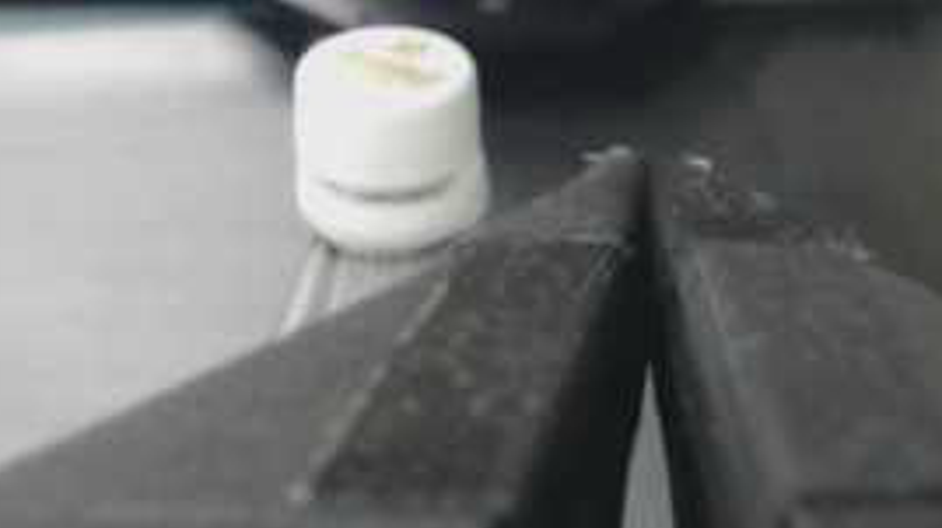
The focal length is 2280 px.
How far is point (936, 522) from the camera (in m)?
0.09
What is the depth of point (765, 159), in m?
0.71
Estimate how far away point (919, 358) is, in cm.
10.8
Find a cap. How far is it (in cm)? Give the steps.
Location: (390, 120)
Opposite edges: (381, 25), (396, 252)
Span in pixels = √((396 − 381)² + (252 − 25)²) = 227 px
Physical span ≈ 3.9 cm
Depth = focal length × physical span / span in pixels = 2280 × 3.9 / 227 = 39.2 cm
